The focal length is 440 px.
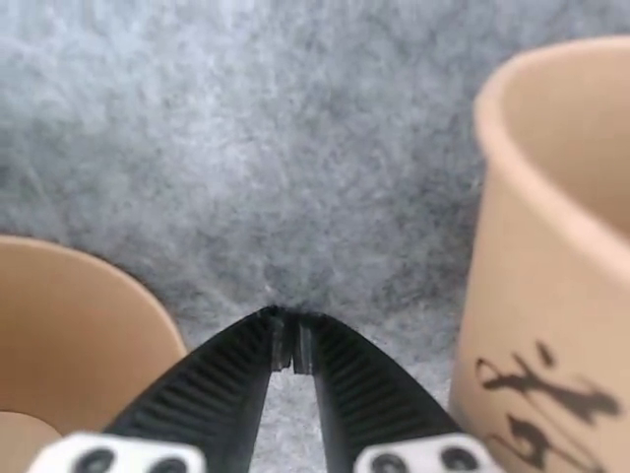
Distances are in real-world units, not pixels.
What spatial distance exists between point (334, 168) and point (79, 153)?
9.1 cm

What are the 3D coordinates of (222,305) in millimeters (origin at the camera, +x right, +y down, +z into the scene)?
(-45, 30, 194)

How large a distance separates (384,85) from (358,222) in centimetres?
5.2

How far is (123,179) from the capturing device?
0.537 feet

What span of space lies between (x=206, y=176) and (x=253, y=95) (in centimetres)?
3.5

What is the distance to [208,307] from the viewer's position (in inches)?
7.68

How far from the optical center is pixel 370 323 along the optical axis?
198mm

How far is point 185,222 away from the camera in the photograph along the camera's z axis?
0.173 m

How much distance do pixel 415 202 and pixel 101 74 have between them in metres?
0.117

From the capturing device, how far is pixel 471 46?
0.142 meters

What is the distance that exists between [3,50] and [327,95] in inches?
4.10

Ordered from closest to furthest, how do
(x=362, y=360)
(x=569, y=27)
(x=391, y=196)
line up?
1. (x=362, y=360)
2. (x=569, y=27)
3. (x=391, y=196)

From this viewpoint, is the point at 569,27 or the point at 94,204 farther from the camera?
the point at 94,204

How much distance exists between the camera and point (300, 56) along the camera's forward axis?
0.467 feet

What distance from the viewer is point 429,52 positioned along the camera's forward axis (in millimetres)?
143

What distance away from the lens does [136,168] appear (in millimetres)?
161

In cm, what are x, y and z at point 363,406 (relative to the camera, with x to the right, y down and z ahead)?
(0.8, 3.6, 9.5)

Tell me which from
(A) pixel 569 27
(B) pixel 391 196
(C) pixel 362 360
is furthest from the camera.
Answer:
(B) pixel 391 196

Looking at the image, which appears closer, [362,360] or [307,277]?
[362,360]

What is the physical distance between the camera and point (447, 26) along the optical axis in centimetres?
13.8

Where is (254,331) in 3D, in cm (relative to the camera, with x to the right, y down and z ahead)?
(-2.0, 2.7, 12.6)
